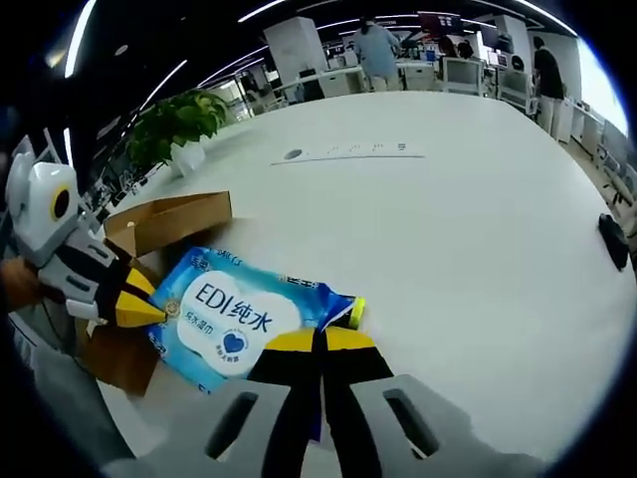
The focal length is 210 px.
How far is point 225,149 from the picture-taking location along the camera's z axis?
0.630 m

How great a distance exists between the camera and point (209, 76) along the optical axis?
4.325 metres

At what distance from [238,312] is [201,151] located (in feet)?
2.288

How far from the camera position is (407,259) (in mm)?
178

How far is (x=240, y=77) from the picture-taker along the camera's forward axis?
14.766 ft

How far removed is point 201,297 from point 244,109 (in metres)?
5.837

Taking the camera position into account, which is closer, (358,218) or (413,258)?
(413,258)

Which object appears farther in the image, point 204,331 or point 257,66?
point 257,66

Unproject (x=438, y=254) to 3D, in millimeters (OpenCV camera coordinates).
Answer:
(109, 18, 171)

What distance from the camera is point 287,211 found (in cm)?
27.4

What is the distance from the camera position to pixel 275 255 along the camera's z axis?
22.5cm

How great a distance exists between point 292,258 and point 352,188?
4.86 inches

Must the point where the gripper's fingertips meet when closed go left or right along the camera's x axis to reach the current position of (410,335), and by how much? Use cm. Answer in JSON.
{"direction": "right", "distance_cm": 5.6}

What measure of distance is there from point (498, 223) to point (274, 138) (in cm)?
54.0

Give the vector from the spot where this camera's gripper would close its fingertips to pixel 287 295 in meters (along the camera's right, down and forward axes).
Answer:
(-0.034, -0.013, 0.015)

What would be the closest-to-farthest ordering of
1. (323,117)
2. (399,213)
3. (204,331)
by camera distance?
(204,331) → (399,213) → (323,117)

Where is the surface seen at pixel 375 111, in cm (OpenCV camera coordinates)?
(15.4, -34.2, 49.3)

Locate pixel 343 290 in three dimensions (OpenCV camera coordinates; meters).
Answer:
(0.021, 0.048, 0.175)

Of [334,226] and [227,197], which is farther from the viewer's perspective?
[227,197]

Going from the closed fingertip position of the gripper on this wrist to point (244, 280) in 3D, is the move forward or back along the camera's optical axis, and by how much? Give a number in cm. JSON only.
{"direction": "forward", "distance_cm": 2.9}

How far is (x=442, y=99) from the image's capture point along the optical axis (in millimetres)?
502

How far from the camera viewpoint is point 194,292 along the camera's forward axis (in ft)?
0.495

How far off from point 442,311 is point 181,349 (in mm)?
206

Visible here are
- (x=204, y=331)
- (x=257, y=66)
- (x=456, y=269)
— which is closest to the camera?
(x=204, y=331)

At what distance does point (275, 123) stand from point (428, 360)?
2.532 ft

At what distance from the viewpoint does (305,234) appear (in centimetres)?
23.5

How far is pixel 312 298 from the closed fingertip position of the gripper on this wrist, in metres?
0.022
